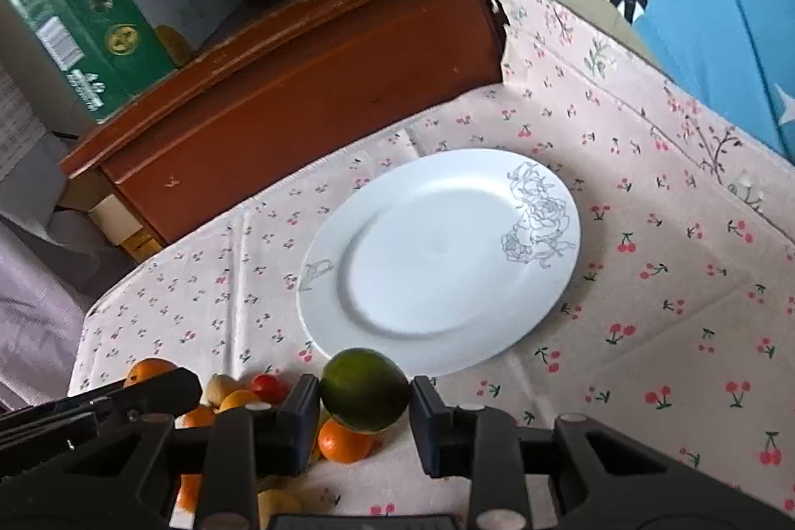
When the white plate @ (447, 257) is moved to the orange @ (342, 445), is the motion up or down in the image?
A: down
B: up
-> A
Is the white plate @ (447, 257) narrower than a width of 0.3m?
A: Yes
B: No
-> A
